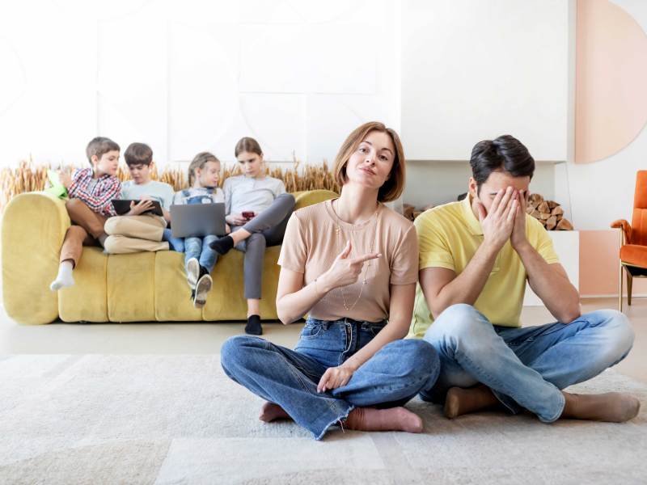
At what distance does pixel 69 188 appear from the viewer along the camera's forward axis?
12.3ft

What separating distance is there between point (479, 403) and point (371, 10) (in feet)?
12.7

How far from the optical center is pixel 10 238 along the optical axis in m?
3.47

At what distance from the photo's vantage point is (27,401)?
1.94m

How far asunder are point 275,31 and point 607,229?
10.0 ft

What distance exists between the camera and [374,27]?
490 centimetres

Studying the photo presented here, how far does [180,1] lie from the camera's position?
15.6ft

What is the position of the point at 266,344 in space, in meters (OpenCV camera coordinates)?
(-0.15, 0.27, 1.64)

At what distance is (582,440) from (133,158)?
3385mm

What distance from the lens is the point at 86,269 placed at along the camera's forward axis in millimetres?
3520

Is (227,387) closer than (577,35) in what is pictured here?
Yes

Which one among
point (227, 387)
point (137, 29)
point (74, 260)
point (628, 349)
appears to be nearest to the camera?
point (628, 349)

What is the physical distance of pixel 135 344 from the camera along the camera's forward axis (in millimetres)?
2965

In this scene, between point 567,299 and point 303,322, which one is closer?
point 567,299

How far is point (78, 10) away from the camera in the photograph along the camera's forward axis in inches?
183

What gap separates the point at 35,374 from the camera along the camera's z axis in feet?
7.50

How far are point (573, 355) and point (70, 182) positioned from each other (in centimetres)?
311

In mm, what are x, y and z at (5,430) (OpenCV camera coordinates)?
(-844, 498, 1656)

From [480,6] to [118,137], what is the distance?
2.90 meters

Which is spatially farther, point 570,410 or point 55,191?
point 55,191

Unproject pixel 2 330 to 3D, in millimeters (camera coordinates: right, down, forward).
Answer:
(-1704, 465, 3312)

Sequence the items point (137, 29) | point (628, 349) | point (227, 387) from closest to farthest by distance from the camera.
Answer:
point (628, 349) → point (227, 387) → point (137, 29)

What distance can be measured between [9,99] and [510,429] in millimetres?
4391
